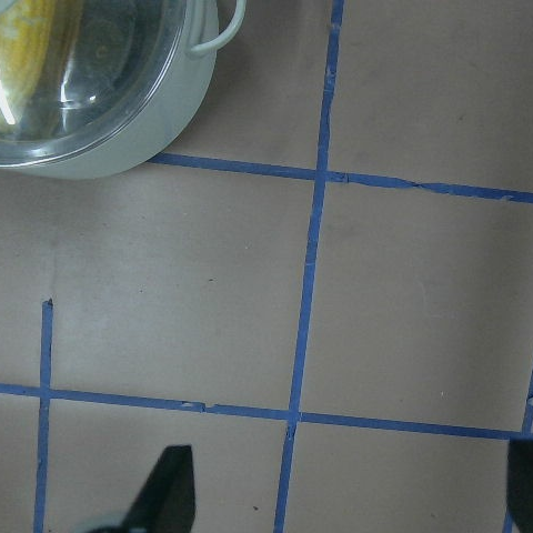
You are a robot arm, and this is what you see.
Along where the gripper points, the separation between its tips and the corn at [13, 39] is 22.0 cm.
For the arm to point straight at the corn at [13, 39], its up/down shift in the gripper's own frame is 19.3 cm up.
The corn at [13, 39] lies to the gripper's left.
